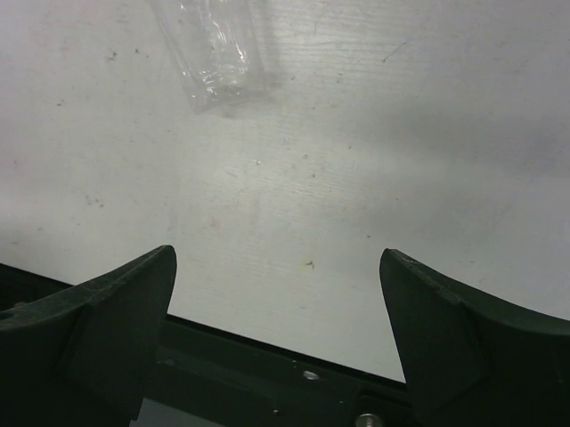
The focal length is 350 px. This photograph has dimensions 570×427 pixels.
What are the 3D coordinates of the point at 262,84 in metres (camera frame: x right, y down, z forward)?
(-0.017, -0.106, 0.291)

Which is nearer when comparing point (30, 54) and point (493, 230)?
point (493, 230)

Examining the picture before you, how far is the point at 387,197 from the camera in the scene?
0.965ft

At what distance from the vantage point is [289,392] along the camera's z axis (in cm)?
39.2

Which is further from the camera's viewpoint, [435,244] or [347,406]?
[347,406]

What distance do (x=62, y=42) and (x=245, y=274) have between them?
281mm

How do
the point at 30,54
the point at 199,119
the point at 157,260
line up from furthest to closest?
the point at 30,54, the point at 199,119, the point at 157,260

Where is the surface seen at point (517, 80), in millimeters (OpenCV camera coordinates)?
(166, -93, 245)

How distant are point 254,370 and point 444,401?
0.339 meters

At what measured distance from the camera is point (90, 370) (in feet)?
0.282

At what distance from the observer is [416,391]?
4.31 inches

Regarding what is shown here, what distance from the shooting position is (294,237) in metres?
0.328

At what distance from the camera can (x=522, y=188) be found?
0.873 feet

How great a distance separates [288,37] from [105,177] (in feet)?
0.756

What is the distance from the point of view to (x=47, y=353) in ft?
0.231

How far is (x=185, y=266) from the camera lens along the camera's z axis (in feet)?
1.219

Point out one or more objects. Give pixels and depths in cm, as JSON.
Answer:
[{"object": "bottle", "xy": [215, 53], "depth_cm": 29.3}]

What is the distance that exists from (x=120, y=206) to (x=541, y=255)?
0.391 meters
